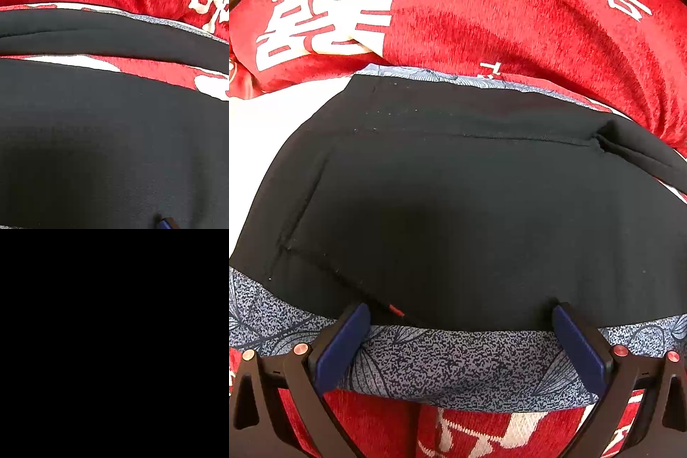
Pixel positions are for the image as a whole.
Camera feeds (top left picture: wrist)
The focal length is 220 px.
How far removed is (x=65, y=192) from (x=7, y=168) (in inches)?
1.42

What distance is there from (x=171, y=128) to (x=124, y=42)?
0.12m

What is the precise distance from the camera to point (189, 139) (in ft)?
0.48

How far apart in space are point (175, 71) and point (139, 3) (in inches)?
8.65

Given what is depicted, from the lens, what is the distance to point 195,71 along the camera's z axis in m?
0.24

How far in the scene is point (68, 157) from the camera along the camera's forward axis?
0.12 metres

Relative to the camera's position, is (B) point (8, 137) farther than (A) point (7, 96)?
No

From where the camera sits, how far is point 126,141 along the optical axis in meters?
0.14

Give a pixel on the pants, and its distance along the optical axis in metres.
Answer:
(68, 137), 0.130 metres

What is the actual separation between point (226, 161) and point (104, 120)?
93mm

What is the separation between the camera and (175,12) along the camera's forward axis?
1.283ft

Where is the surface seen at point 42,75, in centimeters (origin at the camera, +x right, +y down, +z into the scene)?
(-5.5, -3.2, 16.6)

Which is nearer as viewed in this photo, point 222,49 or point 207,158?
point 207,158

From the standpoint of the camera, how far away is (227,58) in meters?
0.29

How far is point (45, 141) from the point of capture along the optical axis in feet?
0.41

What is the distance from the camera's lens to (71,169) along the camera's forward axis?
11.6cm

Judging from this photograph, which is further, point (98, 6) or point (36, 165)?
point (98, 6)

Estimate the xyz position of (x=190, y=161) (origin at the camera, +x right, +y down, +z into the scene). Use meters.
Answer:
(0.052, 0.029, 0.136)
